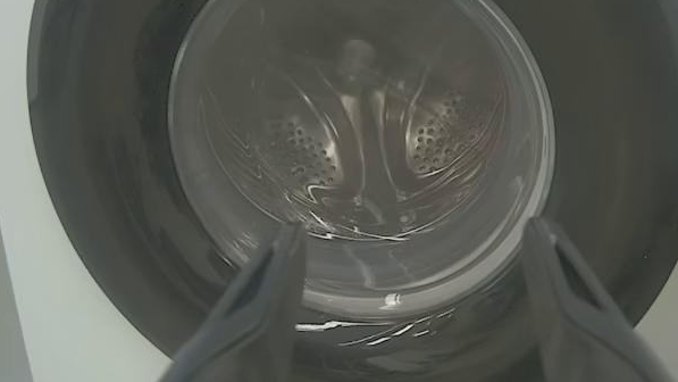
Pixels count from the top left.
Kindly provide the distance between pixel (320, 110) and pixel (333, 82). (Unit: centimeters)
3.1 cm

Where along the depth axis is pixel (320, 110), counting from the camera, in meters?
0.495 m

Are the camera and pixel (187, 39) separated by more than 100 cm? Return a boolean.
false

